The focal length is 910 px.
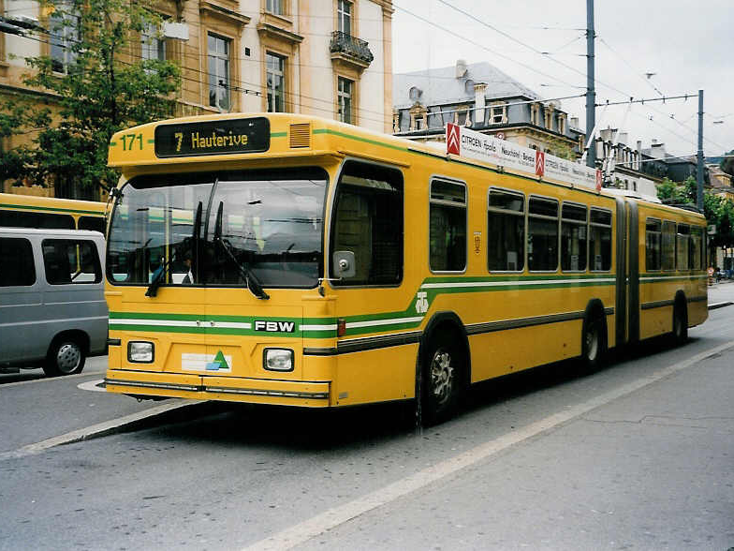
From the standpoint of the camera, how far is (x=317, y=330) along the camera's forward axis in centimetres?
735

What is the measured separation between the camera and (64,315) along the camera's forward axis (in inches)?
535

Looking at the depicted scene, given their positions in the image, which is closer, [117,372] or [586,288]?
[117,372]

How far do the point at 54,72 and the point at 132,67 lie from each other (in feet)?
9.42

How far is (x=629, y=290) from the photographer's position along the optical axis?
1547 centimetres

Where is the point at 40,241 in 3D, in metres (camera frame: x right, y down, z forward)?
(-4.76, -0.50, 13.30)

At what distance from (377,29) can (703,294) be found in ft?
57.6

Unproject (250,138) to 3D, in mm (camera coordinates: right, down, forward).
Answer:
(-981, -1155, 7667)

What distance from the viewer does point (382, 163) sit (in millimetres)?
8093

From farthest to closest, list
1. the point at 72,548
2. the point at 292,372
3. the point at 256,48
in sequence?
1. the point at 256,48
2. the point at 292,372
3. the point at 72,548

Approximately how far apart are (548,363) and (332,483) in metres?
5.83

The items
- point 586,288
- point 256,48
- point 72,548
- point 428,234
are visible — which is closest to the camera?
point 72,548

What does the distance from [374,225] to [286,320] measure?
1220 millimetres

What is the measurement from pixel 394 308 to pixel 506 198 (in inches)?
118

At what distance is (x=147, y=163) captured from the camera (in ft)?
26.6

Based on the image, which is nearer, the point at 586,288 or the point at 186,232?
the point at 186,232

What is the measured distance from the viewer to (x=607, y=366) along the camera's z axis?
14.7 m

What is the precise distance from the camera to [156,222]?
8.13 m

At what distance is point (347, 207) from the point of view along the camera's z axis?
7.60m

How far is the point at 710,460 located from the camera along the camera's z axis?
7.55m

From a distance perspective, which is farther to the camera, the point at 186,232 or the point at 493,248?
the point at 493,248

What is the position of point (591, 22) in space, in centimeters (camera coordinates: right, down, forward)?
(586, -659, 2372)

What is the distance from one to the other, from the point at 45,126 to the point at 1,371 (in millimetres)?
6984
